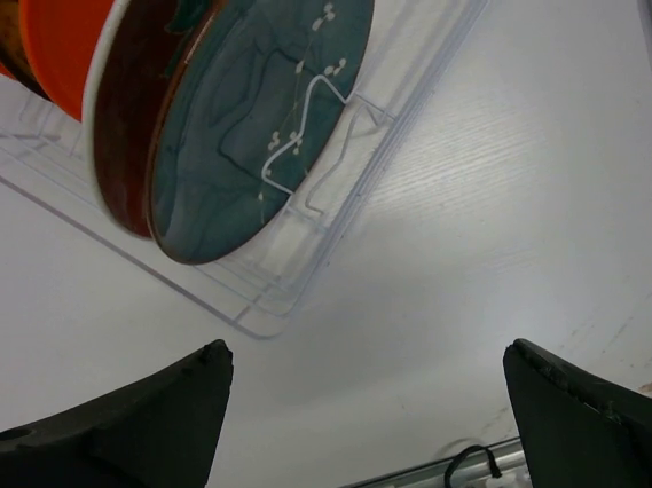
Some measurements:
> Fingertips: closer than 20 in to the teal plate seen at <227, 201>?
yes
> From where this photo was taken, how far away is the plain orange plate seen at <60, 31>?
approx. 10.4 in
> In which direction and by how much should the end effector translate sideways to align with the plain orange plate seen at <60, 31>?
7.1 in to the left
